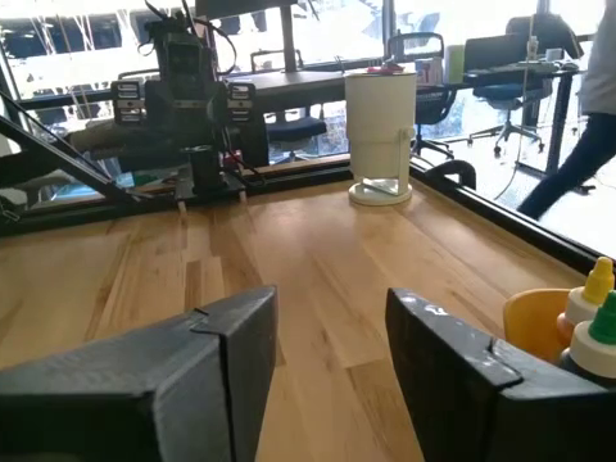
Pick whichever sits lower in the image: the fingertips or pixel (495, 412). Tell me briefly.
In the image, pixel (495, 412) appears lower than the fingertips.
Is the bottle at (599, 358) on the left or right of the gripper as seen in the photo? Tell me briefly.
Right for the bottle at (599, 358).
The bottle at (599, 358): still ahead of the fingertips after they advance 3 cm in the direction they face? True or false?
true
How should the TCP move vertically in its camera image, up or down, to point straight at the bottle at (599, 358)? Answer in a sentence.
I'd say down.
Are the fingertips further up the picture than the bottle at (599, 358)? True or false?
True.
